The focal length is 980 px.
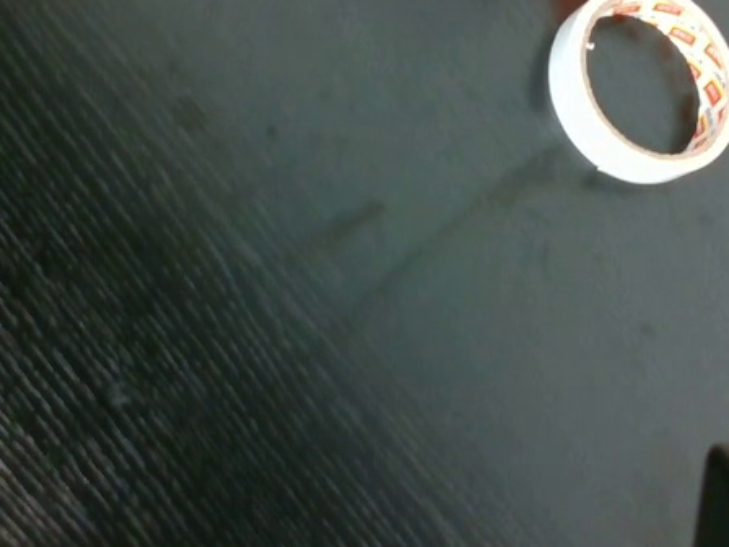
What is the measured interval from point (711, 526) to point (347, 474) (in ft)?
0.93

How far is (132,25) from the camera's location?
1.260 ft

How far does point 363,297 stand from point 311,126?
0.07 m

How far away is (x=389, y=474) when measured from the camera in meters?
0.39

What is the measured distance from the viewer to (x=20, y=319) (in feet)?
1.15

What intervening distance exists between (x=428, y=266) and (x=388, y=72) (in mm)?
86

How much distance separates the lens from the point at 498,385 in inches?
16.47

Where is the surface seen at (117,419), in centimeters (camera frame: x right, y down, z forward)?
(-8.8, 5.2, 35.8)

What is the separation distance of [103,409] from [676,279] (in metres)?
0.27

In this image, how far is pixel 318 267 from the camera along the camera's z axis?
0.40 m

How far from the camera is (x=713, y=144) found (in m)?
0.46

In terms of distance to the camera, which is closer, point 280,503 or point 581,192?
point 280,503

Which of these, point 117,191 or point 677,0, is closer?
point 117,191

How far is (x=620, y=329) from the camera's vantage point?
17.60 inches

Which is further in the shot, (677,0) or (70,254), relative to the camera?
(677,0)

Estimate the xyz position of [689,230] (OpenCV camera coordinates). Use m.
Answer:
(0.156, -0.021, 0.473)

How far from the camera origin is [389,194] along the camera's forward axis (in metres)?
0.41

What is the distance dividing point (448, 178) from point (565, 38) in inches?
3.58

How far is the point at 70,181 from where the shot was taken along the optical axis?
36.5 cm

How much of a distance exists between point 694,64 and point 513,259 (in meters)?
0.15

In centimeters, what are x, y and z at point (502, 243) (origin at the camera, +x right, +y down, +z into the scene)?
(6.0, -1.3, 43.1)
